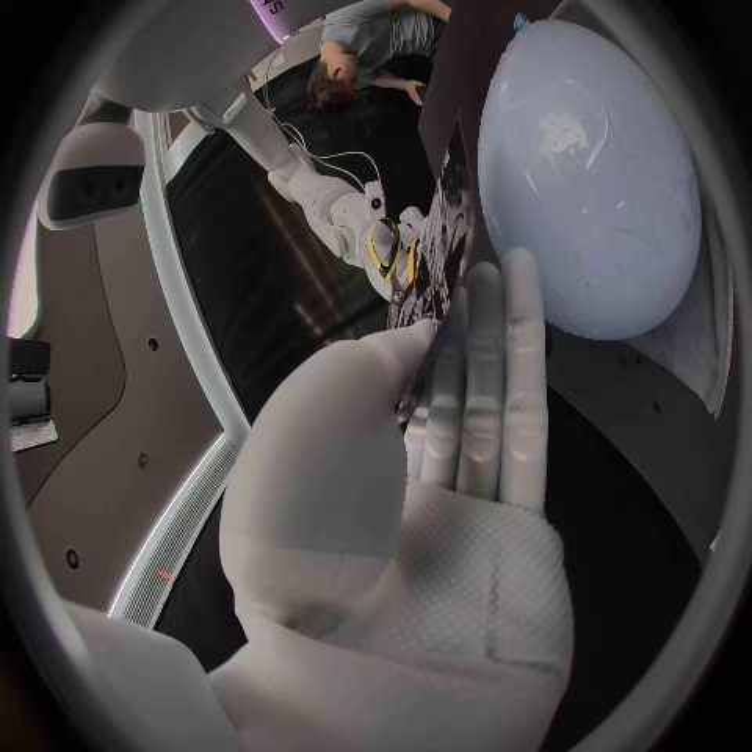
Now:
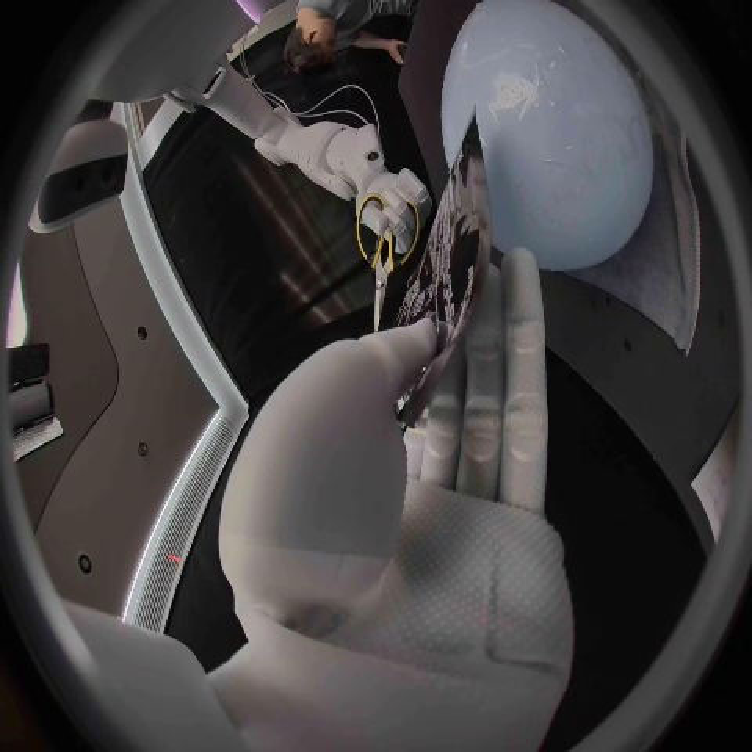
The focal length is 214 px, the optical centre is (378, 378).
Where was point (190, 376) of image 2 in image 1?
[197, 395]
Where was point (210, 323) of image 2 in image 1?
[222, 345]
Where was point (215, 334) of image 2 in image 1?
[225, 357]
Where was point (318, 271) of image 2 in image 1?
[332, 306]
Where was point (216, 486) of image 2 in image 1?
[214, 508]
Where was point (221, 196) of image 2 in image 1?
[241, 221]
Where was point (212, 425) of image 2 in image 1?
[215, 446]
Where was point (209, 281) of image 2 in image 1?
[223, 303]
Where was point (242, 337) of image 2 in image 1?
[252, 364]
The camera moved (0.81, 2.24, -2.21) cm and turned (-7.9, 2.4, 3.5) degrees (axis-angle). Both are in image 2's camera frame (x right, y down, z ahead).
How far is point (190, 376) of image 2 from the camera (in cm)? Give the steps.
Same point in image 1: (197, 395)
Lens distortion: too large to triangulate
Depth: about 109.2 cm
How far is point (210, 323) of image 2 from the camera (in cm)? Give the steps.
Same point in image 1: (222, 345)
Lens distortion: too large to triangulate
Depth: about 119.8 cm
